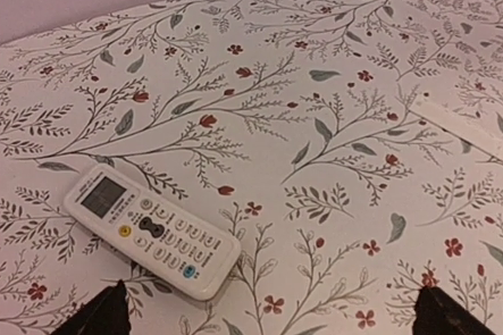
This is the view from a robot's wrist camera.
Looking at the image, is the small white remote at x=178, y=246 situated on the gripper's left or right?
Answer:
Left
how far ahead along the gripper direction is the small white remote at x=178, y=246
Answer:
11.2 cm
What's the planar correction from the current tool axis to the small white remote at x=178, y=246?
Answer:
6.0 cm to the left, 9.1 cm down
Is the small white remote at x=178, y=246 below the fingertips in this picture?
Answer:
No
